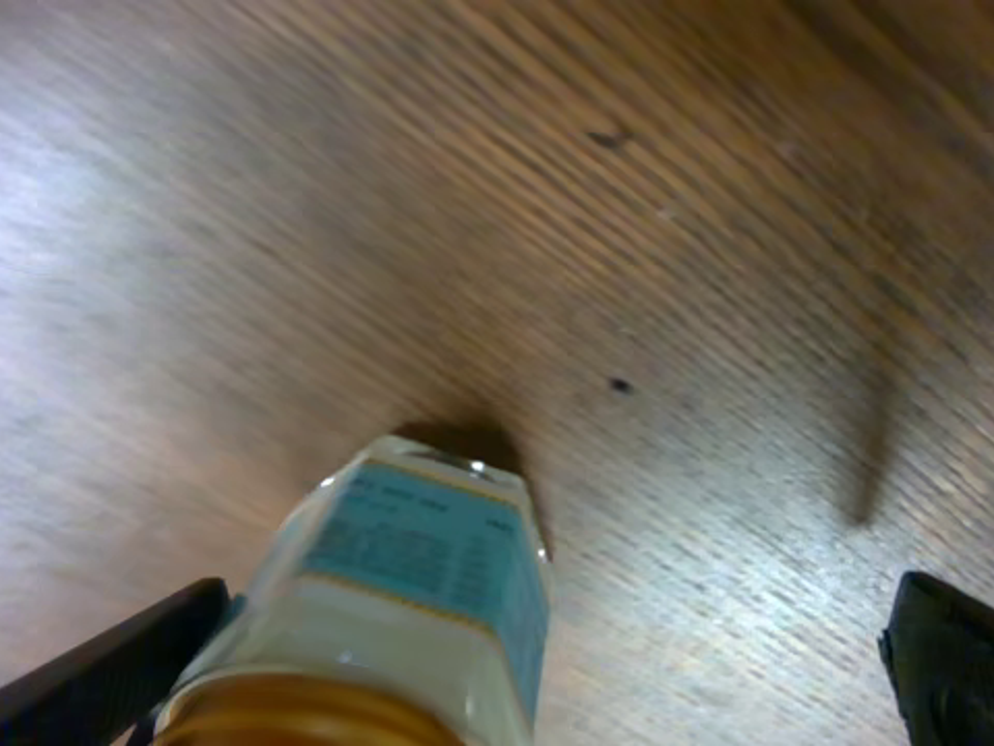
The distance separating the container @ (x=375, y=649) from the fingertips is 0.031 metres.
